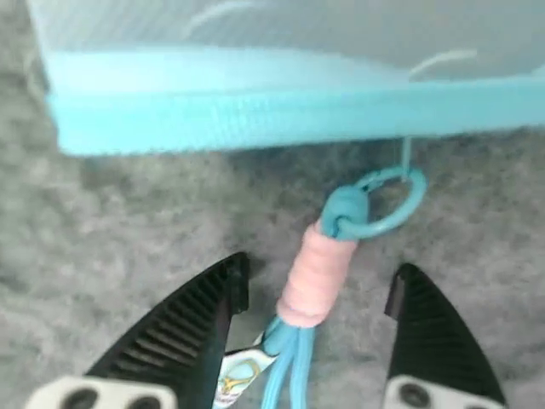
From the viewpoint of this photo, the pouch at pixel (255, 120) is 4 inches away.
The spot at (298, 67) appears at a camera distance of 4 inches.
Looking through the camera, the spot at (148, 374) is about 3 inches away.
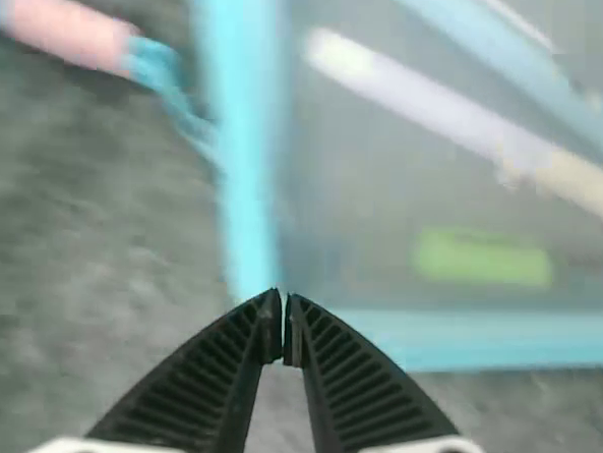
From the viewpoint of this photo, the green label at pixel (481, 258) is 6 inches away.
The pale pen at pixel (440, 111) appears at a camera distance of 6 inches.
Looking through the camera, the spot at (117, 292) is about 6 inches away.
